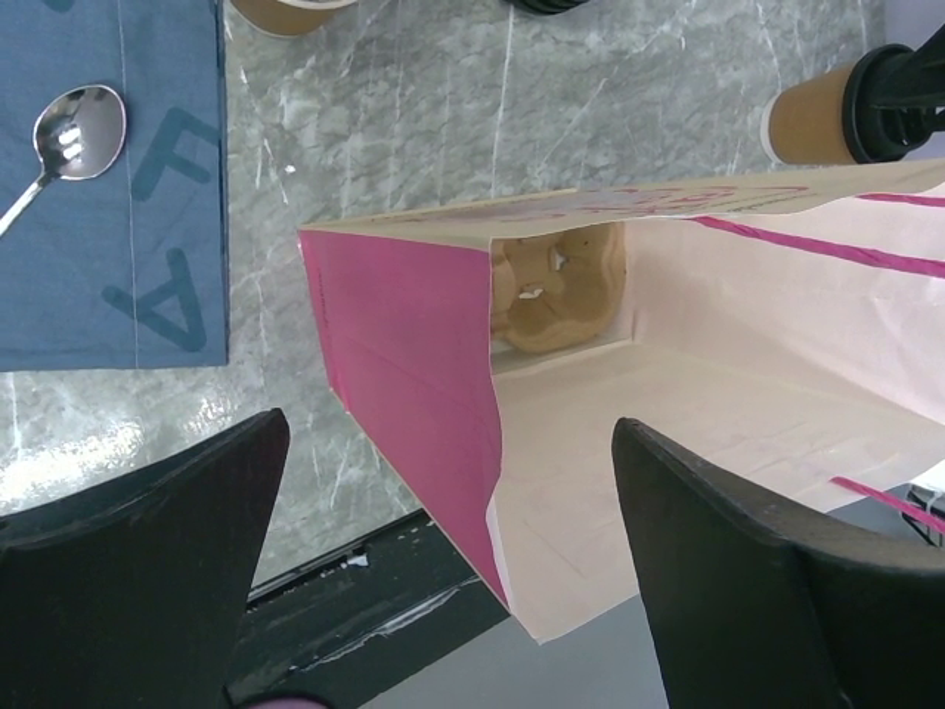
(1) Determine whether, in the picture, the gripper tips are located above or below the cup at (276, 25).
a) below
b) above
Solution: a
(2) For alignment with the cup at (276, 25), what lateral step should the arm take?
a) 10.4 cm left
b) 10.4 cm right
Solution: a
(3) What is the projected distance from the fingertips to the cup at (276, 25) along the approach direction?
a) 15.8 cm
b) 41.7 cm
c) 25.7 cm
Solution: c
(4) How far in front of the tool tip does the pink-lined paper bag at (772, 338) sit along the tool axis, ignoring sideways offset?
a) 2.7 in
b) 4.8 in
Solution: b
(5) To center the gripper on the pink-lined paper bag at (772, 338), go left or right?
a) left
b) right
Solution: b
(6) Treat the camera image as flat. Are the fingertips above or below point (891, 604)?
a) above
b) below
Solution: a
